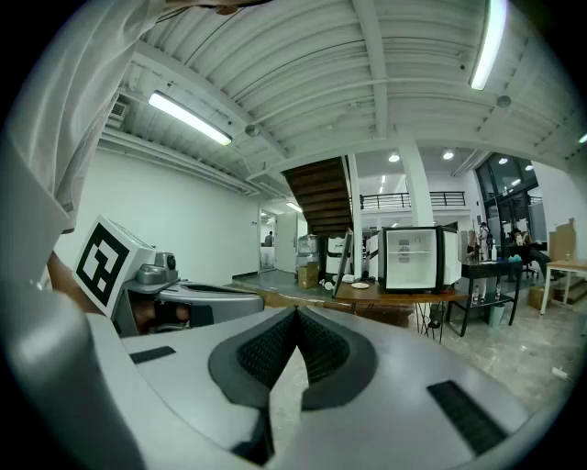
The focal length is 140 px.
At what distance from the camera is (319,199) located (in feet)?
15.850

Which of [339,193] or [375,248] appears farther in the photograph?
[339,193]

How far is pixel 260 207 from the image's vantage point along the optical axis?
6.214 meters

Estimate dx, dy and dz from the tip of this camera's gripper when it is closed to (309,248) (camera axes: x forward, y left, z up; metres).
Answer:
(4.576, -0.514, -0.259)

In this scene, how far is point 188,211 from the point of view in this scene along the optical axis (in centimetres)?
370.5

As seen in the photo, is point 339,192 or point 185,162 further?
point 339,192

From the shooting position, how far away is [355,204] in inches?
117.17

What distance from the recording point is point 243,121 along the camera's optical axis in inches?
87.30

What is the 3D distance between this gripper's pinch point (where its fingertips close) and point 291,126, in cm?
362.4

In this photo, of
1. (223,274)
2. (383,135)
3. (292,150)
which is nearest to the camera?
(383,135)

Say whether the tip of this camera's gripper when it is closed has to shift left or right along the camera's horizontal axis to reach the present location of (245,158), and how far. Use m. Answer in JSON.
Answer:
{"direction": "left", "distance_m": 1.488}

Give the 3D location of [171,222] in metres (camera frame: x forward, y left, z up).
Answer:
(3.306, 3.685, 0.501)

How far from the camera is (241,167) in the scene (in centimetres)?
425.9

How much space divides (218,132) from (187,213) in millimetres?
2762

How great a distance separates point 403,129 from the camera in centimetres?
210.0

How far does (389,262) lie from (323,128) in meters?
3.127

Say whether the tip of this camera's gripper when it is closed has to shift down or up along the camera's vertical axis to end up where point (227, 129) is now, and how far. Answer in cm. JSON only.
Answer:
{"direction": "up", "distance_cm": 262.2}

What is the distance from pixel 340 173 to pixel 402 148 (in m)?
1.885

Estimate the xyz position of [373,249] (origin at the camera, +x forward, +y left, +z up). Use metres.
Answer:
(2.995, -1.871, -0.236)

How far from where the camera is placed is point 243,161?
153.38 inches

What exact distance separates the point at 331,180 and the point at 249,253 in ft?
14.407

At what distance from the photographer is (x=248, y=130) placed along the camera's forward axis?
215.4 centimetres

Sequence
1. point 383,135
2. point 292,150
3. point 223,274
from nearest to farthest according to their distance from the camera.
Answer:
1. point 383,135
2. point 292,150
3. point 223,274

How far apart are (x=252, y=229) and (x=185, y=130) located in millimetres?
4346

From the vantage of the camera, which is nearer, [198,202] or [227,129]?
[227,129]

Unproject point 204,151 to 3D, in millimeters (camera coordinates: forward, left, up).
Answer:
(3163, 2634, 2566)

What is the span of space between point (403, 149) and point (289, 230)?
5.551 metres
